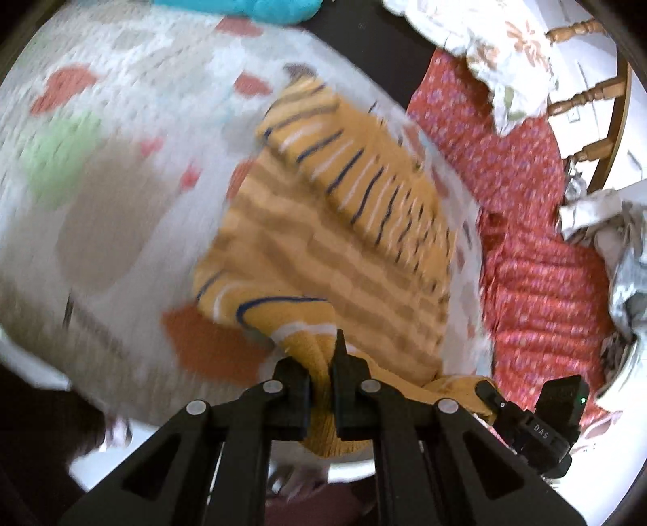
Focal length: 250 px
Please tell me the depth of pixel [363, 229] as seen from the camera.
approx. 288 mm

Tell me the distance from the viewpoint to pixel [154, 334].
approx. 153 mm

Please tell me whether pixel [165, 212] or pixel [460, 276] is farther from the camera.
pixel [460, 276]

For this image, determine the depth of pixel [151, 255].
approx. 157 mm

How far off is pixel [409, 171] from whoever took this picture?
approx. 406 mm

